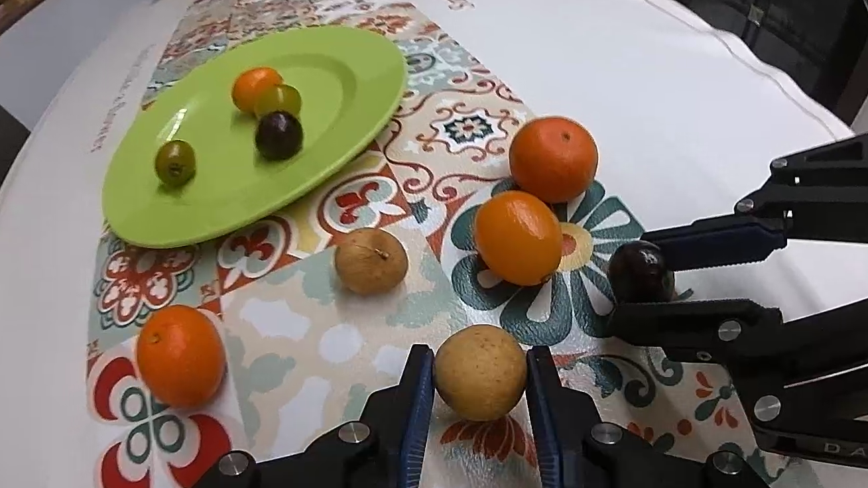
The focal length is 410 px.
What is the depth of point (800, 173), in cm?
11.7
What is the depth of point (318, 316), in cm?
15.6
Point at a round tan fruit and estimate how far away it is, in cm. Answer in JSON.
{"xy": [482, 370], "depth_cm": 10.8}
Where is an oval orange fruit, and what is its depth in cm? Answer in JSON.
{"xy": [515, 229], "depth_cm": 14.9}
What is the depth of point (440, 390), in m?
0.114
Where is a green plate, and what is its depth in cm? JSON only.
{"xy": [349, 77], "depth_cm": 24.3}
